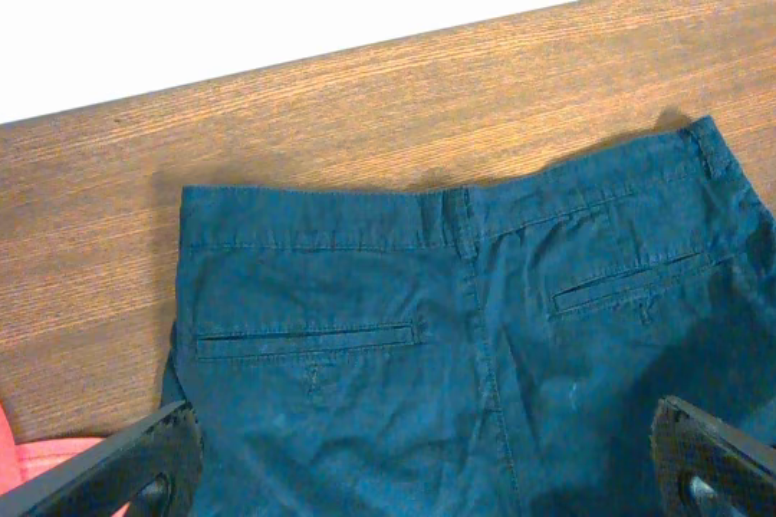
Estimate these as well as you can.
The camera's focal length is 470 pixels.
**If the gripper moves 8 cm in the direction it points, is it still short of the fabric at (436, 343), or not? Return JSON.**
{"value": true}

